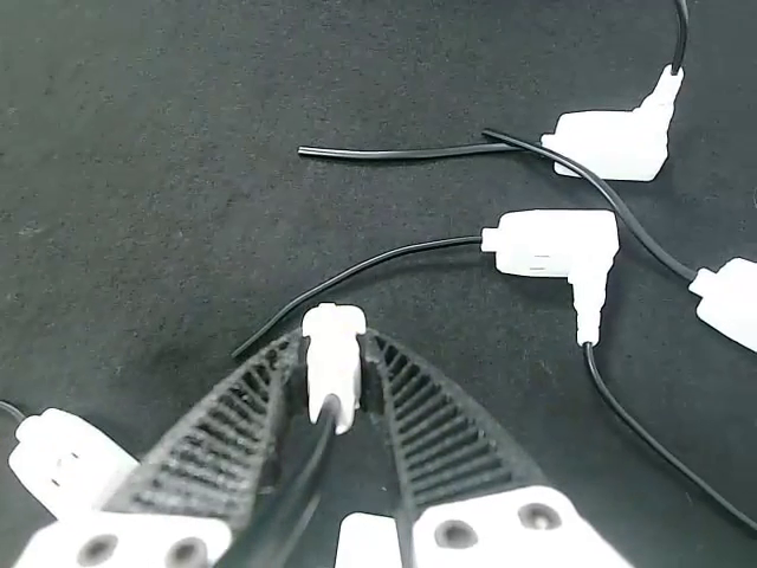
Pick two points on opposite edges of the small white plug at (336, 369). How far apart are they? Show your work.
Actual span ≈ 1.2 cm
Edge pixels: (306, 369), (360, 369)
Apparent span = 360 - 306 = 54 px
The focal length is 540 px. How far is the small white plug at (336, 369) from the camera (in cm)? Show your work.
Distance = focal length · actual span / apparent span = 540 · 1.2 / 54 = 12.0 cm
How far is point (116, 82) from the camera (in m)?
0.331
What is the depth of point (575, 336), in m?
0.238
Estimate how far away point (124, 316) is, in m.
0.262
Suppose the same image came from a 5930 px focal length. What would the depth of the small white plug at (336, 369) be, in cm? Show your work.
Distance = focal length · actual span / apparent span = 5930 · 1.2 / 54 = 131.8 cm
